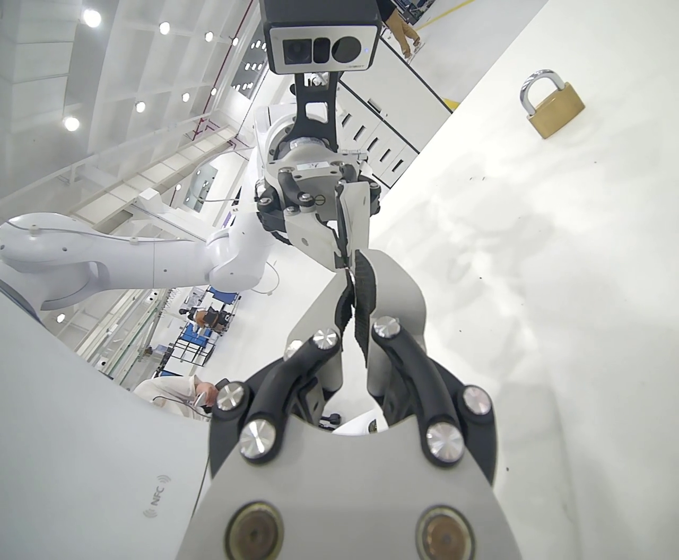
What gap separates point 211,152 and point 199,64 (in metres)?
1.583

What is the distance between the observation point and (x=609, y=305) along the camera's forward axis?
0.484 ft

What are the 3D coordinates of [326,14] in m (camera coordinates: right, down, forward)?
(-0.007, -0.135, 0.131)

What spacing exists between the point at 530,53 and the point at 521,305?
39.0 centimetres

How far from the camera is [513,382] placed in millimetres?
176

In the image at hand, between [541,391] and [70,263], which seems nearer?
[541,391]

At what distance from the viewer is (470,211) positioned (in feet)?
1.007

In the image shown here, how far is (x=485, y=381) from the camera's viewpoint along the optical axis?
19.4 centimetres

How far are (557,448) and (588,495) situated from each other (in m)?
0.027

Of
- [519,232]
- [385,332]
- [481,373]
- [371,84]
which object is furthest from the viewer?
[371,84]

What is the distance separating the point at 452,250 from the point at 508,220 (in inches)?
2.66

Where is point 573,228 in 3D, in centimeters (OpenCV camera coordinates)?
(18.6, -2.6, 19.1)

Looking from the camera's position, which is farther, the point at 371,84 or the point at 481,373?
the point at 371,84

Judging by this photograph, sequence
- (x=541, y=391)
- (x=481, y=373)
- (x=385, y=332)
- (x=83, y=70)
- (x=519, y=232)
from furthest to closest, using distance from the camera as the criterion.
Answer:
1. (x=83, y=70)
2. (x=519, y=232)
3. (x=481, y=373)
4. (x=541, y=391)
5. (x=385, y=332)

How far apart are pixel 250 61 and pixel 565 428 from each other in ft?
22.690

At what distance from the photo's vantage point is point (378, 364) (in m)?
0.081

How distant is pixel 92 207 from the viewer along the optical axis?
3840 mm

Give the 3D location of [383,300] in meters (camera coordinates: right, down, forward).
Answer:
(0.016, 0.013, 0.087)

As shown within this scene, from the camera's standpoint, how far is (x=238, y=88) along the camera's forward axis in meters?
5.346

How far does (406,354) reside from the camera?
0.240 ft

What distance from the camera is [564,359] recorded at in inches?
6.14

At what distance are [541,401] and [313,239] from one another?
0.596ft

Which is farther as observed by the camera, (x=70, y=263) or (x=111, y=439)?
(x=70, y=263)
